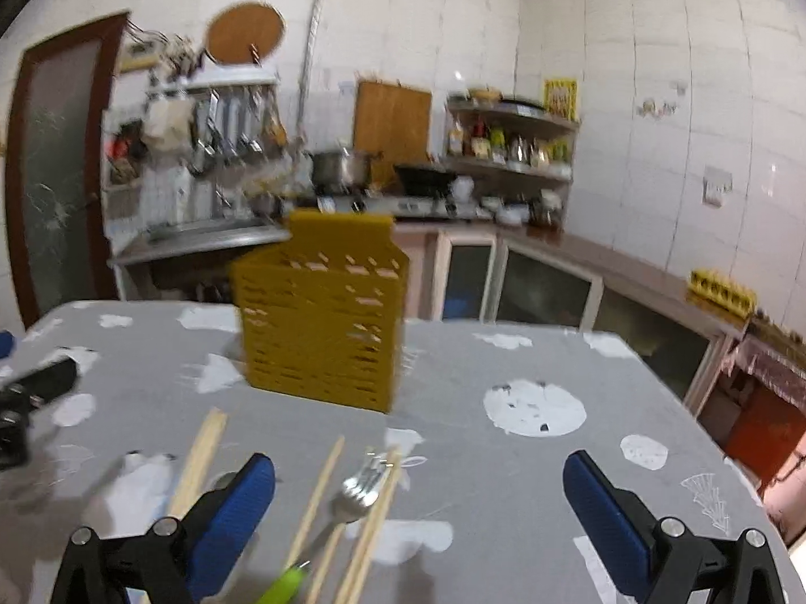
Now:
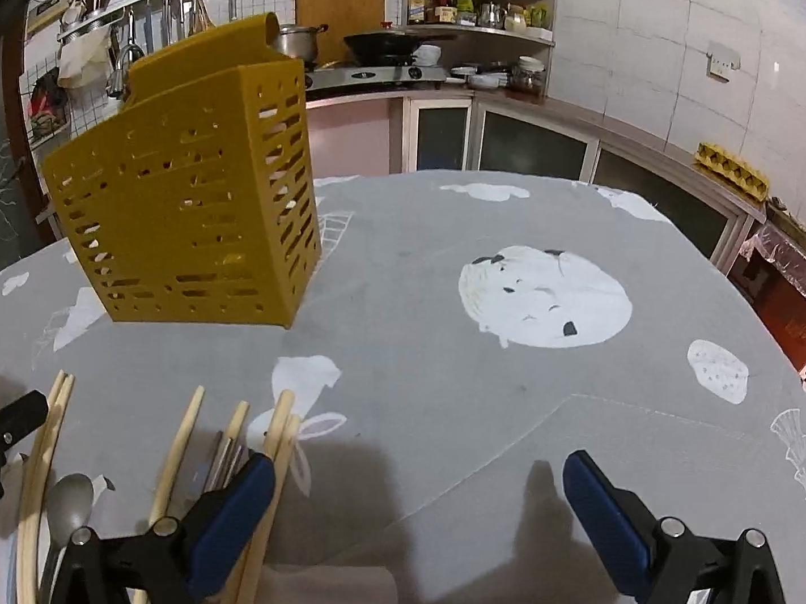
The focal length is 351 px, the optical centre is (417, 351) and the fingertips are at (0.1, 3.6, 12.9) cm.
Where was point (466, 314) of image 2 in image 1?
[487, 417]
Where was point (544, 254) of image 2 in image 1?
[536, 385]
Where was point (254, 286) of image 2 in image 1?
[374, 387]
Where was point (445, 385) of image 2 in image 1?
[476, 448]
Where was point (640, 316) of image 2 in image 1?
[591, 421]
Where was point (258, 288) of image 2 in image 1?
[376, 389]
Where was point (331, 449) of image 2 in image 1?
[420, 471]
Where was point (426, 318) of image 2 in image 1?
[466, 416]
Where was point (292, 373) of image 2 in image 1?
[396, 436]
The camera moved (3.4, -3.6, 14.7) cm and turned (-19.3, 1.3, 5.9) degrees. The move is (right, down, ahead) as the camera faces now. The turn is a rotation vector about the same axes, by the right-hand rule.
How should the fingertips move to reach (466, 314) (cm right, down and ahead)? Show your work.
In image 1: (487, 417)
Lens distortion: too large to triangulate
Estimated depth ≈ 18.1 cm
Right of the camera = (x - centre x) · depth / focal length = (466 - 417) · 18.1 / 351 = 2.5 cm
Down from the camera = (y - centre y) · depth / focal length = (314 - 351) · 18.1 / 351 = -1.9 cm
From the fingertips = (right, down, depth) - fingertips = (2.5, -1.9, 18.1) - (0.1, 3.6, 12.9) = (2.4, -5.5, 5.2) cm
Between the fingers? no
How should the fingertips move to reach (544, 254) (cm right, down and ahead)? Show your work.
In image 1: (536, 385)
Lens distortion: too large to triangulate
Estimated depth ≈ 22.5 cm
Right of the camera ≈ 8.9 cm
Down from the camera ≈ -6.7 cm
From the fingertips = (right, down, depth) - fingertips = (8.9, -6.7, 22.5) - (0.1, 3.6, 12.9) = (8.8, -10.3, 9.6) cm
Between the fingers? no
